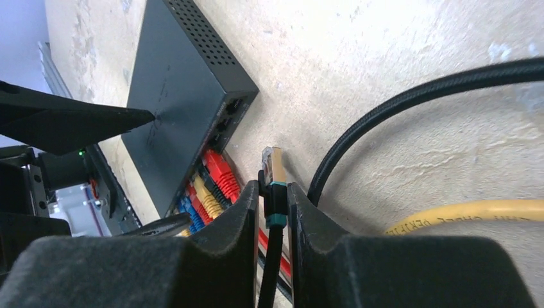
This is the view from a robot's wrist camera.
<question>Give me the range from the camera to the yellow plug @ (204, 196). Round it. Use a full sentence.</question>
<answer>The image puts the yellow plug @ (204, 196) at a depth of 20cm.</answer>
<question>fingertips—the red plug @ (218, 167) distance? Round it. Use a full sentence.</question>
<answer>The Euclidean distance from the gripper fingertips to the red plug @ (218, 167) is 5cm.</answer>
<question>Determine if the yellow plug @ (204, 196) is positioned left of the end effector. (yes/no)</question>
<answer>Yes</answer>
